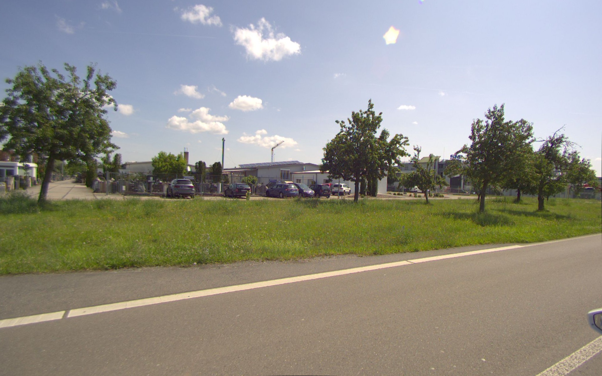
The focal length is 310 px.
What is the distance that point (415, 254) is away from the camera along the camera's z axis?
7.40 m

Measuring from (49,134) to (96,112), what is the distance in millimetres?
3128

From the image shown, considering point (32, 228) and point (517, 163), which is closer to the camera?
point (32, 228)

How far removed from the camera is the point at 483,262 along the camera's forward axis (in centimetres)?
668

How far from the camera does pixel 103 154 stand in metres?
12.2

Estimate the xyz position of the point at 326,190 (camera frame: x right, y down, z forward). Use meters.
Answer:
(2.65, 0.02, 35.80)

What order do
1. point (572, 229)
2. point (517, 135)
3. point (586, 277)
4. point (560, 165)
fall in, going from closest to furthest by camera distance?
point (586, 277) → point (572, 229) → point (517, 135) → point (560, 165)

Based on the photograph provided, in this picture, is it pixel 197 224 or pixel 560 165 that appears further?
pixel 560 165

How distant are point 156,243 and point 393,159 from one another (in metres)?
15.8

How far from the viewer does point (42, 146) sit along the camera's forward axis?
1077 centimetres

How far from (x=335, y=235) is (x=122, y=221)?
680 cm

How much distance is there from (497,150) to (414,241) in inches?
452

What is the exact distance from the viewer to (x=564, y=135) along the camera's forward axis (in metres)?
20.7

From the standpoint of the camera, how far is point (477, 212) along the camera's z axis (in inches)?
562

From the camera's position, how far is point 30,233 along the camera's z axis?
296 inches

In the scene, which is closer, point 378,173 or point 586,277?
point 586,277

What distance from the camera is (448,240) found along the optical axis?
895 cm

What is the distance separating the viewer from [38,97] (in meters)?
11.3

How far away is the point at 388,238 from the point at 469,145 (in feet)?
36.1

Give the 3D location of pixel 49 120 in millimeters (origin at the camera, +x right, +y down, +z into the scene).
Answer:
(-8712, -2307, 10580)

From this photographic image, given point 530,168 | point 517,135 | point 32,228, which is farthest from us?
point 530,168

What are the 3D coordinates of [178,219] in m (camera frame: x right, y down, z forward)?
(-4.20, 0.94, 10.41)

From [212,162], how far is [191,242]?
4723 cm
